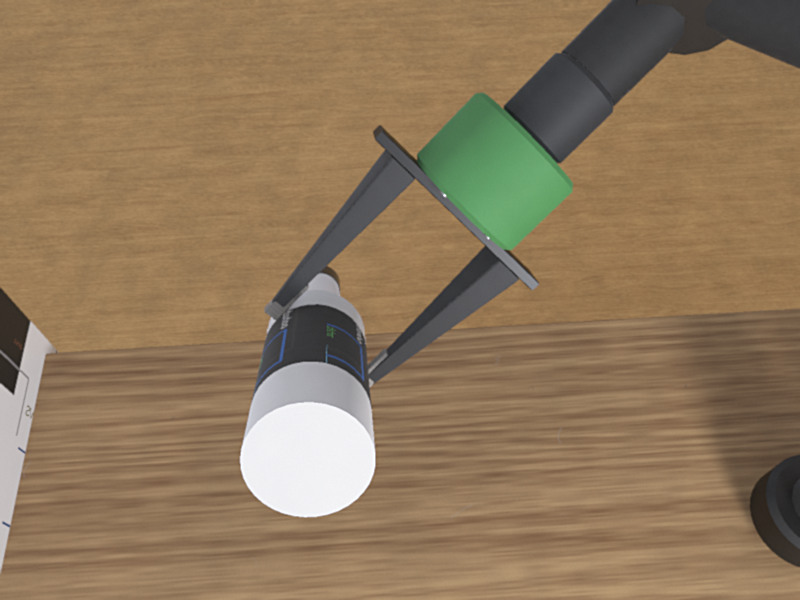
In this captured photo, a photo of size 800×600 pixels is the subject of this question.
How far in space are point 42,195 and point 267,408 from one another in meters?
1.320

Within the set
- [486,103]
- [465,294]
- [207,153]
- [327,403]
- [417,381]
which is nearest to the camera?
[327,403]

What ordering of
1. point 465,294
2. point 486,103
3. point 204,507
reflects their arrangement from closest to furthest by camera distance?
point 486,103 → point 465,294 → point 204,507

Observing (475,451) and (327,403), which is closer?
(327,403)

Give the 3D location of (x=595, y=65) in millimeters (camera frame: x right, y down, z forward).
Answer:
(98, -118, 374)

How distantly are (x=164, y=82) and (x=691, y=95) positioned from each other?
3.711 feet

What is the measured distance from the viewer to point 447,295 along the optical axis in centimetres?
43.2

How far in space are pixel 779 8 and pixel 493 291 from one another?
19.3 centimetres

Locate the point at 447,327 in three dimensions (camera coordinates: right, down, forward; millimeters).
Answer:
(27, 16, 428)

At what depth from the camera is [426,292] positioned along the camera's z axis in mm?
1328

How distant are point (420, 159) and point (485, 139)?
0.039 metres

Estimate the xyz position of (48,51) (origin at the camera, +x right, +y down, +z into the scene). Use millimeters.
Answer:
(-789, -558, 1666)

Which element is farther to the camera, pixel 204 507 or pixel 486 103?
pixel 204 507

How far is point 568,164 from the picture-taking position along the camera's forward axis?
4.853 feet

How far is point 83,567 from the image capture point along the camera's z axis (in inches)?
19.26

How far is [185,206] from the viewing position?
143.4cm

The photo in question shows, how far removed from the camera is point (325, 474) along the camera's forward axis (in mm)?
335

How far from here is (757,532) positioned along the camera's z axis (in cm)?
49.2

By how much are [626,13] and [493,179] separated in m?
0.106

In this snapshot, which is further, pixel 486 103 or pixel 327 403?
pixel 486 103

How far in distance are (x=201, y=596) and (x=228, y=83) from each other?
4.362 feet

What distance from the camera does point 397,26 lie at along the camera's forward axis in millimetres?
1697

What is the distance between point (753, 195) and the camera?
1.434 m
